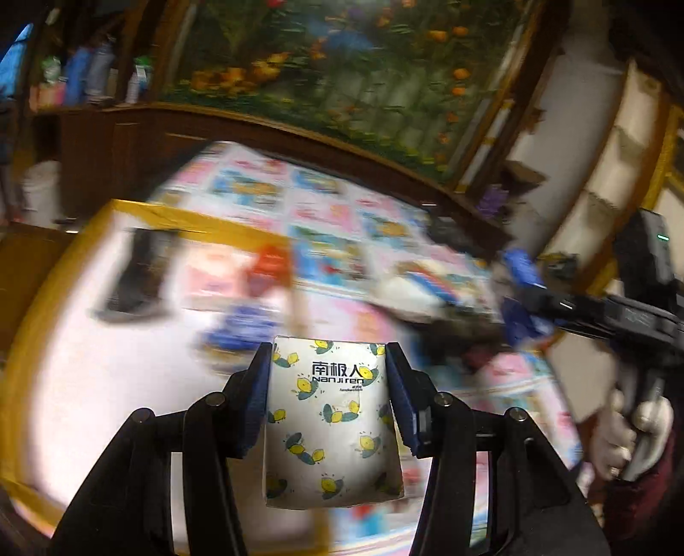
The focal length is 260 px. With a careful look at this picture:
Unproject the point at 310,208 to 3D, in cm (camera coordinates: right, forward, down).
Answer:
(-3.6, 48.8, -13.9)

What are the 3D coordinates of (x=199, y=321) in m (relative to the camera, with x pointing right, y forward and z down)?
(-0.119, 0.222, 0.037)

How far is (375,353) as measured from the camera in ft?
0.371

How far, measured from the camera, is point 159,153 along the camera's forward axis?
1.072 meters

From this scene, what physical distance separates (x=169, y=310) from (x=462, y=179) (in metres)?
1.656

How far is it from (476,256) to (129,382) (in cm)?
76.4

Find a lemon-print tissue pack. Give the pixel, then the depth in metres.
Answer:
[329, 419], 0.092 metres

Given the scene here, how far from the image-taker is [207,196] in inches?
15.11

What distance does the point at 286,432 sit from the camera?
0.086 meters

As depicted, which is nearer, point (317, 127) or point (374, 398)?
point (374, 398)

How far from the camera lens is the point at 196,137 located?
1069 mm

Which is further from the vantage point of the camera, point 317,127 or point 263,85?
point 317,127

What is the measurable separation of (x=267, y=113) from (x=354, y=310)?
3.982ft

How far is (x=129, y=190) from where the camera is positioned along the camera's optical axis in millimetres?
1126

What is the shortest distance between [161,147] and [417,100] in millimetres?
1405

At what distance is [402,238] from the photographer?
547 mm

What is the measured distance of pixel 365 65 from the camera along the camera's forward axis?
0.990m

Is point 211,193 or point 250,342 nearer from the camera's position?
point 250,342
